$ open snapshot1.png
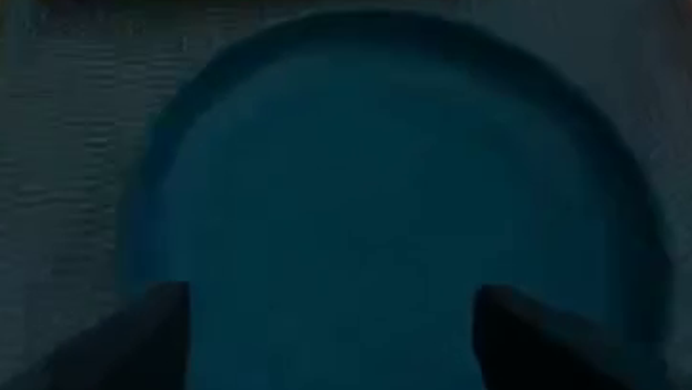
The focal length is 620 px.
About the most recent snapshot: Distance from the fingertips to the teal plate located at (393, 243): 14.4 cm.
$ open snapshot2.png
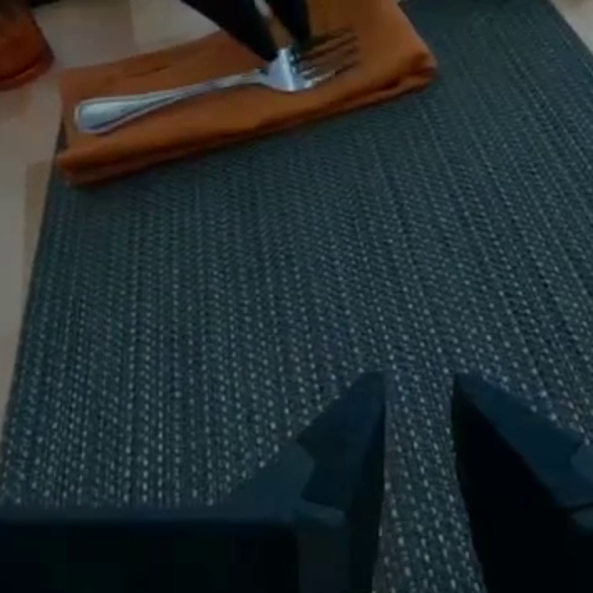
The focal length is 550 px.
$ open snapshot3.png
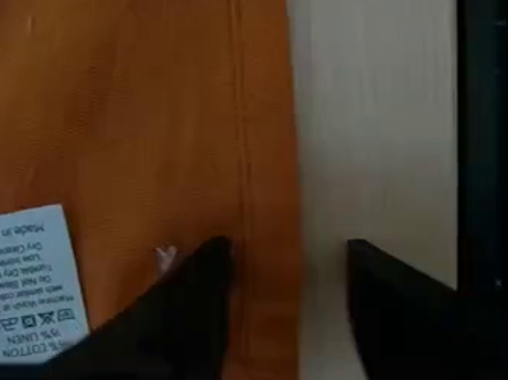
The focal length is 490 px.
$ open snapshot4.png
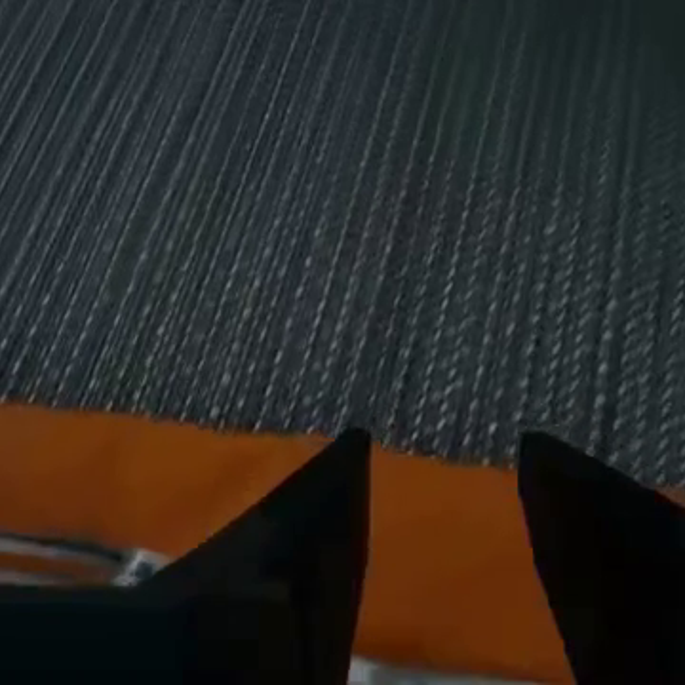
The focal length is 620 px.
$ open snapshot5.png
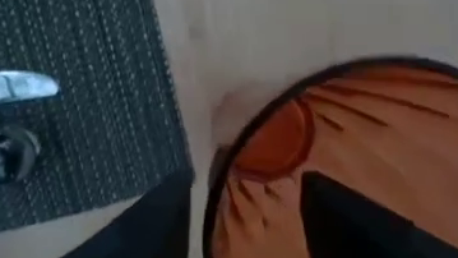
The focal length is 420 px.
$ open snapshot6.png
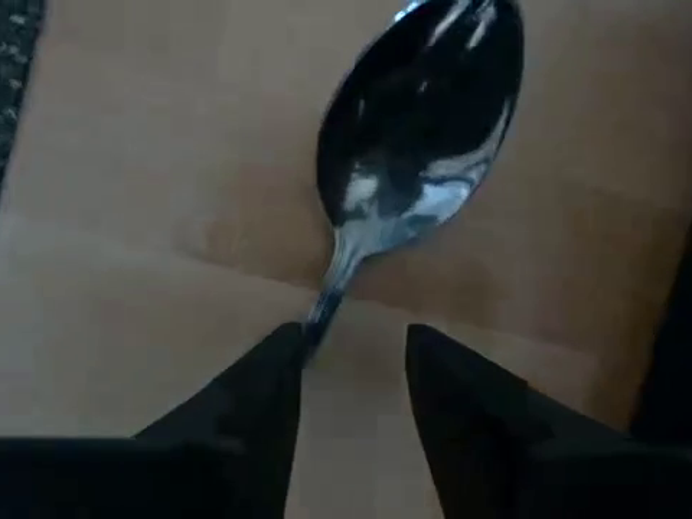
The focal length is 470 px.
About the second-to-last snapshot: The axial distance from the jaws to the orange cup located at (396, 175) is 14.0 cm.
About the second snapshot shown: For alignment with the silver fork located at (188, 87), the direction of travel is left.
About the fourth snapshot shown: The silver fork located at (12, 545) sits 12.4 cm from the gripper's fingertips.
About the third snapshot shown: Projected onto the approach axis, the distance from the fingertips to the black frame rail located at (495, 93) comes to 0.7 cm.
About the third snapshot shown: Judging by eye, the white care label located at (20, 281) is 10.3 cm from the camera.
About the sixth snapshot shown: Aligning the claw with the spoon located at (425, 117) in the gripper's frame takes 1.7 cm to the right and 4.9 cm up.
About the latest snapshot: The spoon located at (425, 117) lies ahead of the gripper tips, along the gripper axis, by 1.9 cm.
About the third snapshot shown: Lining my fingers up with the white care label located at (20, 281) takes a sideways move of 5.6 cm to the left.
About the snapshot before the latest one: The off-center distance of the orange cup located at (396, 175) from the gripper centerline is 11.2 cm to the right.
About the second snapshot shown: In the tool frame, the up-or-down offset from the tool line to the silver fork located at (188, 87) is 6.4 cm up.
